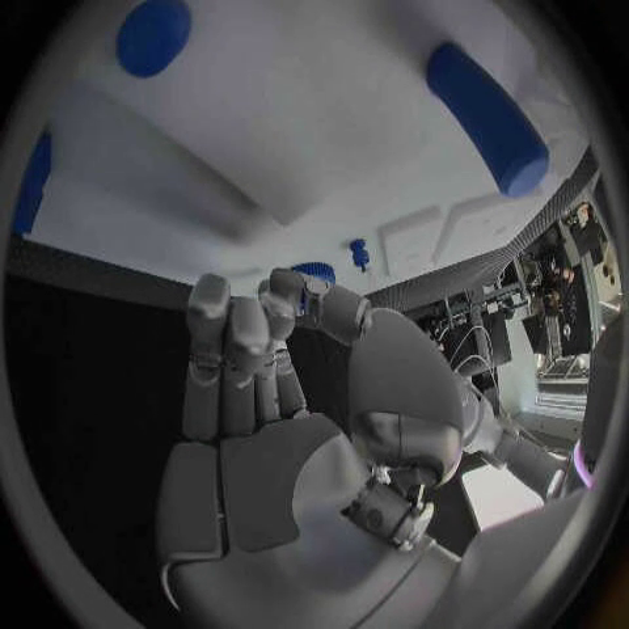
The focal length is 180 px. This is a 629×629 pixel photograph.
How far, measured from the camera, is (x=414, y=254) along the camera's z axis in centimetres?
16.6

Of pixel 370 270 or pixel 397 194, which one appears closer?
pixel 397 194

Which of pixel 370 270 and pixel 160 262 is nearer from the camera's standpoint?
pixel 160 262

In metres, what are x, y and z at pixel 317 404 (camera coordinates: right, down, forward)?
(0.065, 0.559, 1.323)

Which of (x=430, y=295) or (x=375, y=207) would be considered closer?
(x=375, y=207)

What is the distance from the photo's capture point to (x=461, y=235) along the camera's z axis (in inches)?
5.31

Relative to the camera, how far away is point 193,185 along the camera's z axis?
64 millimetres

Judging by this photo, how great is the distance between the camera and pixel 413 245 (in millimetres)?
146

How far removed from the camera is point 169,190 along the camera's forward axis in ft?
0.201

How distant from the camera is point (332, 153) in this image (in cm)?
6.1

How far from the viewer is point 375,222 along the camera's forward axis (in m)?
0.119

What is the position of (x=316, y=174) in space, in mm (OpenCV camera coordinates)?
(3, -49, 68)

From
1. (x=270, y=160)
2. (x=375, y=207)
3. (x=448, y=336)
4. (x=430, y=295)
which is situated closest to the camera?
(x=270, y=160)

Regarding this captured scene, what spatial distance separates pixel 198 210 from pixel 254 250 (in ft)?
0.174

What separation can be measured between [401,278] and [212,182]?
0.264 m

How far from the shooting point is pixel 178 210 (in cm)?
7.4

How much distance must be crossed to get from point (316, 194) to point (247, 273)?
3.99 inches

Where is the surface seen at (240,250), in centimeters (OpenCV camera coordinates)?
(-5.2, -3.9, 12.4)

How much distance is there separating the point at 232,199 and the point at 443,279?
1.356 feet

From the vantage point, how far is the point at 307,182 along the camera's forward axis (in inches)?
2.80

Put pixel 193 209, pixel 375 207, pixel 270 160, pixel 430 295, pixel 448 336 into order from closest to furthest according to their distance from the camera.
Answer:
pixel 270 160
pixel 193 209
pixel 375 207
pixel 430 295
pixel 448 336

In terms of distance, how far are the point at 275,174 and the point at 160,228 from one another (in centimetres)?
7.7

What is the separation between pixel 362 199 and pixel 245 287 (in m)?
0.137
